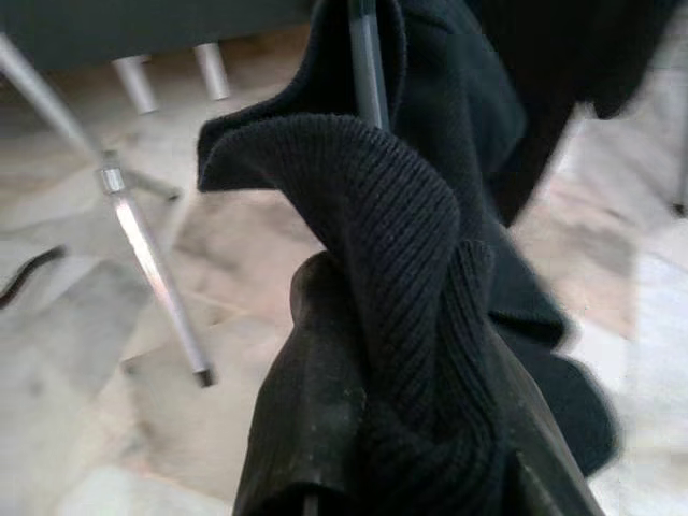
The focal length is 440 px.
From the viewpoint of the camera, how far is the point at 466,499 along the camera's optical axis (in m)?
0.06

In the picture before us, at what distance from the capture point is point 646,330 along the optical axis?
845 millimetres

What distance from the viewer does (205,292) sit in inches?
34.45

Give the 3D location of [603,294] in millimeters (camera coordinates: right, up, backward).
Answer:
(523, -75, -884)

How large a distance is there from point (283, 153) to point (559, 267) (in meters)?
0.97

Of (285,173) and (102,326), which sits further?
(102,326)

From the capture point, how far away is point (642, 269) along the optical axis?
0.92 metres

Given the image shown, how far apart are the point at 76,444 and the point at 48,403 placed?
0.319 feet

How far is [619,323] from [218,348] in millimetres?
778

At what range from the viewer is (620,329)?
846 millimetres

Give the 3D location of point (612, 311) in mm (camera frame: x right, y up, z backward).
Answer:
(529, -107, -865)

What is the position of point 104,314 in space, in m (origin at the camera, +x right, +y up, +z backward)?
(-0.476, -0.112, -0.851)

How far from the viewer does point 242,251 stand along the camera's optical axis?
0.93m

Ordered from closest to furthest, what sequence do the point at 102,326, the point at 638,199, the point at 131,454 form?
the point at 131,454, the point at 102,326, the point at 638,199

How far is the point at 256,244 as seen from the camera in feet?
3.08

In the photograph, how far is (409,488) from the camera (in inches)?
2.38

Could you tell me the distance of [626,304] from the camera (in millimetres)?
872

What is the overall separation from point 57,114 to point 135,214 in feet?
0.59

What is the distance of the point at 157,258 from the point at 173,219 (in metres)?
0.31

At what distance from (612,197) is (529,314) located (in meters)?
1.09

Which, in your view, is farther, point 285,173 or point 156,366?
point 156,366

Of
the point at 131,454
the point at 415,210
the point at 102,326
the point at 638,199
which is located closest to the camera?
the point at 415,210

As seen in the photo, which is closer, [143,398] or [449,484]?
[449,484]
